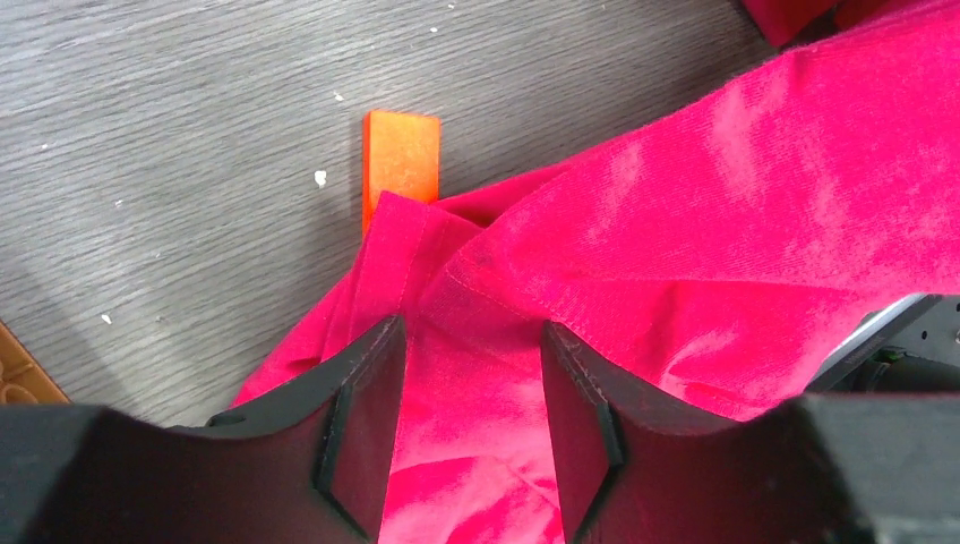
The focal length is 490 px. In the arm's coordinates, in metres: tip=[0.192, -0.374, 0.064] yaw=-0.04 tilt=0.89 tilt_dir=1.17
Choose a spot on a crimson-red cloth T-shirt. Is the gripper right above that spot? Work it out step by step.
Crimson-red cloth T-shirt: pixel (703, 249)
Spot straight below the gripper: (469, 333)
Offset right in the picture: about 0.053 m
Offset up in the picture: about 0.025 m
Picture right, in the arm's axes = (cos(yaw), sin(yaw)) = (cos(-0.04), sin(-0.04)) = (0.999, -0.040)
Picture up, in the arm's axes = (-sin(yaw), cos(yaw)) = (0.040, 0.999)
Move = offset right * picture right + offset up * picture up = 0.053 * (0.999, -0.040) + 0.025 * (0.040, 0.999) = (0.054, 0.023) m
Goal = tip + move = (0.192, -0.374) + (0.054, 0.023) = (0.246, -0.351) m
Distance to move = sqrt(0.054^2 + 0.023^2) = 0.059 m
Lined up (within 0.02 m)? 0.059 >= 0.02, so no
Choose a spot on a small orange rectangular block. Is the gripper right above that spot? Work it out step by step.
Small orange rectangular block: pixel (401, 159)
Spot straight below the gripper: (469, 333)
Offset right in the picture: about -0.011 m
Offset up in the picture: about 0.057 m
Picture right, in the arm's axes = (cos(yaw), sin(yaw)) = (cos(-0.04), sin(-0.04)) = (0.999, -0.040)
Picture up, in the arm's axes = (-sin(yaw), cos(yaw)) = (0.040, 0.999)
Move = offset right * picture right + offset up * picture up = -0.011 * (0.999, -0.040) + 0.057 * (0.040, 0.999) = (-0.009, 0.057) m
Goal = tip + move = (0.192, -0.374) + (-0.009, 0.057) = (0.183, -0.317) m
Distance to move = sqrt((-0.009)^2 + 0.057^2) = 0.058 m
Lined up (within 0.02 m)? 0.058 >= 0.02, so no
